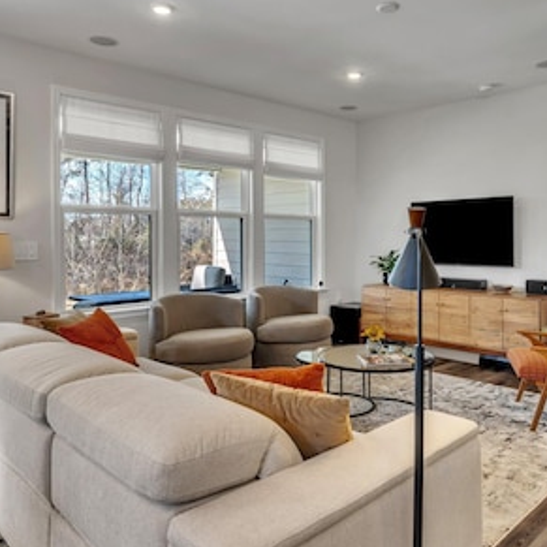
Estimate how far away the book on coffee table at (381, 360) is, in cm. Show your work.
Endpoints: (358, 360), (413, 360)
Real size ≈ 37.5 cm
Size in the image = 413 - 358 = 55 px
Focal length ≈ 510 px
Distance from the camera = focal length × real size / size in the image = 510 × 37.5 / 55 = 347.7 cm
